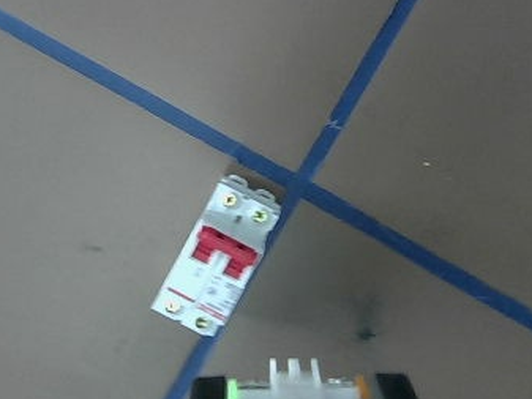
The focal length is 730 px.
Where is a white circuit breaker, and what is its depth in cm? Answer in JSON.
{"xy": [220, 275], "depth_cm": 36.0}
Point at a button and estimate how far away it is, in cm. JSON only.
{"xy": [300, 398], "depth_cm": 14.8}
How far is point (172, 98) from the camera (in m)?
0.416
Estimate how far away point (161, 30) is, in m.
0.411
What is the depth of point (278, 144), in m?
0.417
